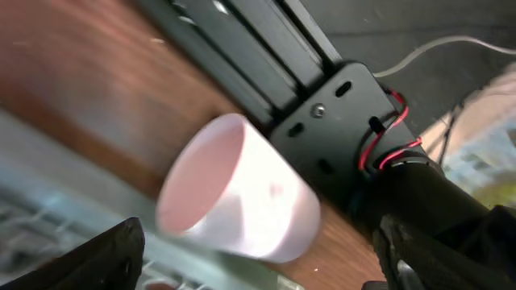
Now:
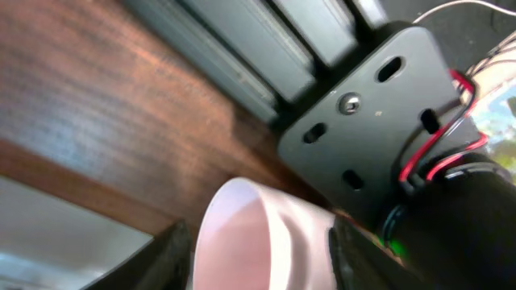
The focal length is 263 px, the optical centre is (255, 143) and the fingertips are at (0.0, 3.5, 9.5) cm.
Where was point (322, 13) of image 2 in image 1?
[301, 54]
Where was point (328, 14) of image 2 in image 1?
[305, 55]
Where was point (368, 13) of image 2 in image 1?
[328, 54]
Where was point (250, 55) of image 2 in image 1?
[255, 79]
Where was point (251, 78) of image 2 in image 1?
[255, 94]
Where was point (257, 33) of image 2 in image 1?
[259, 65]
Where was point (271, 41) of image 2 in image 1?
[268, 71]
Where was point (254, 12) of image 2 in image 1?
[257, 52]
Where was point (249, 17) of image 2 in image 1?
[254, 55]
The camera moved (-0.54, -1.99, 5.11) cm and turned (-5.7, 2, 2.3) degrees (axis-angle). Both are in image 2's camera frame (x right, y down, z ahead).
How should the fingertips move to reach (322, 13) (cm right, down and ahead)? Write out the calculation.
Same point in image 1: (301, 54)
Lens distortion: small
Without the rotation = (301, 54) rotated by (5.7, -2, -2.3) degrees = (289, 23)
Disparity in x = 289 - 322 = -33 px
Pixels from centre = 289 - 255 = 34 px
Depth = (focal length * move right - pixels from centre * move ahead) / disparity = (263 * (-0.54) - 34 * 5.11) / (-33) = (-142.02 - 173.74) / (-33) = -315.76 / (-33) = 9.6 cm
Right of the camera = (x - centre x) * depth / focal length = (322 - 255) * 9.6 / 263 = 2.4 cm
Down from the camera = (y - centre y) * depth / focal length = (13 - 143) * 9.6 / 263 = -4.7 cm
Offset = (right, down, depth) - fingertips = (2.4, -4.7, 9.6) - (0.0, 3.5, 9.5) = (2.4, -8.2, 0.1) cm
Would the fingertips close on that exact spot? no
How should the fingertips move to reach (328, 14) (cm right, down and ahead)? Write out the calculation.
Same point in image 1: (305, 55)
Lens distortion: small
Without the rotation = (305, 55) rotated by (5.7, -2, -2.3) degrees = (293, 24)
Disparity in x = 293 - 328 = -35 px
Pixels from centre = 293 - 255 = 38 px
Depth = (focal length * move right - pixels from centre * move ahead) / disparity = (263 * (-0.54) - 38 * 5.11) / (-35) = (-142.02 - 194.18) / (-35) = -336.2 / (-35) = 9.6 cm
Right of the camera = (x - centre x) * depth / focal length = (328 - 255) * 9.6 / 263 = 2.7 cm
Down from the camera = (y - centre y) * depth / focal length = (14 - 143) * 9.6 / 263 = -4.7 cm
Offset = (right, down, depth) - fingertips = (2.7, -4.7, 9.6) - (0.0, 3.5, 9.5) = (2.7, -8.2, 0.1) cm
Would the fingertips close on that exact spot? no
